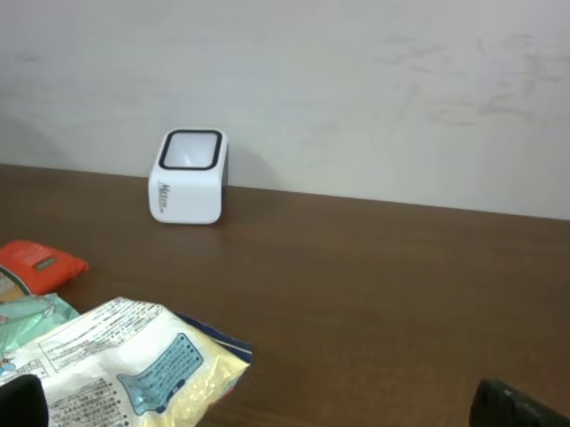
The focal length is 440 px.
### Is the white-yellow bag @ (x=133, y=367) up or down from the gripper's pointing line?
down

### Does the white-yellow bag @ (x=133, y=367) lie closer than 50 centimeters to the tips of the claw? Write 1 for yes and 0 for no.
1

